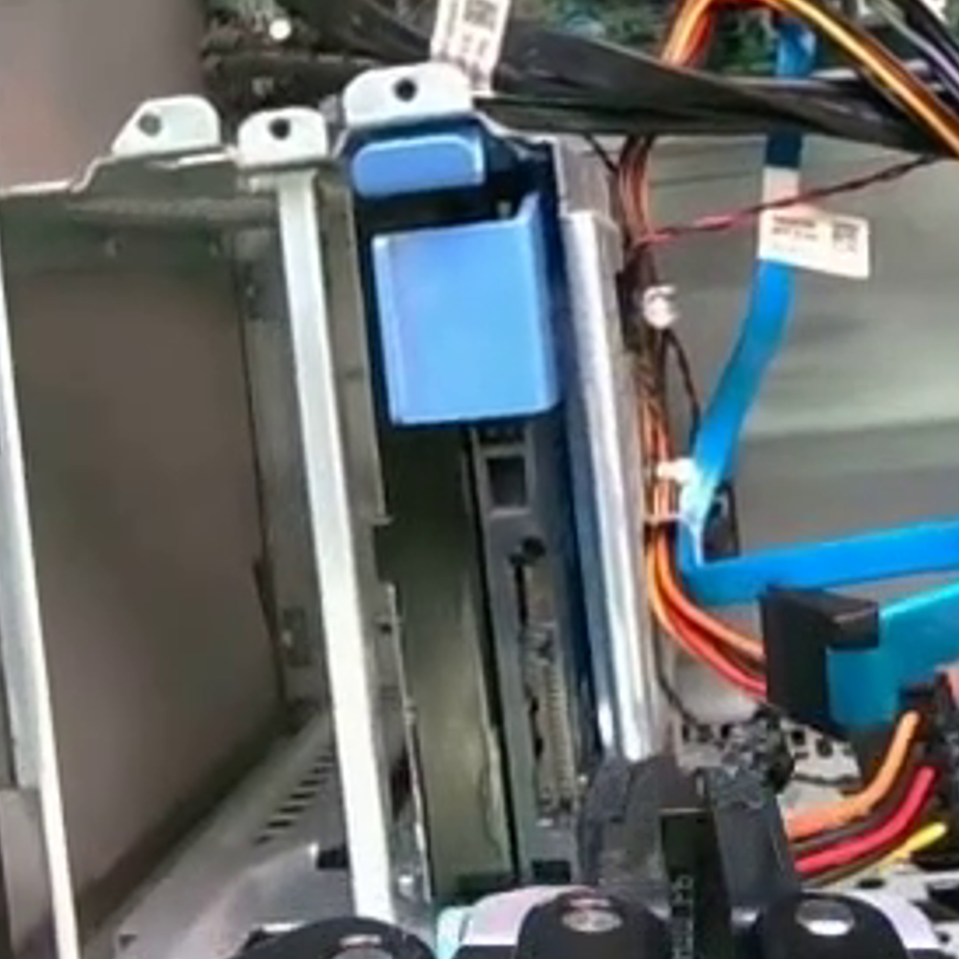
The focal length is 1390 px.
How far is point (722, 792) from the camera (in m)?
0.143
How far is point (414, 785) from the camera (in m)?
0.194
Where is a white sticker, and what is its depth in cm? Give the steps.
Position in the image: (820, 243)
Edges: (762, 229), (869, 250)
Span in pixels = √((869 − 762)² + (250 − 229)²) = 109 px
Actual span ≈ 2.3 cm
Distance from the camera = focal length × actual span ÷ span in pixels = 1390 × 2.3 ÷ 109 = 29.3 cm
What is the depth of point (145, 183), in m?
0.209
